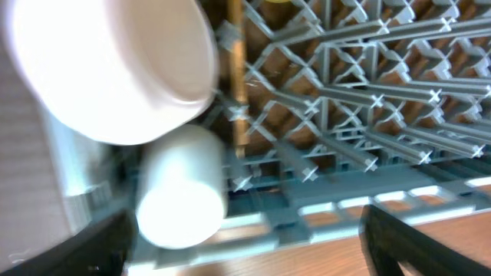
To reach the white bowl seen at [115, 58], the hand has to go left.
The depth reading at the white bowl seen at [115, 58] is 5 in.
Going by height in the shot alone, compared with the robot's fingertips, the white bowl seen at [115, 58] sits higher.
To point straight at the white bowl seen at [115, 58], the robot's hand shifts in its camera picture up.
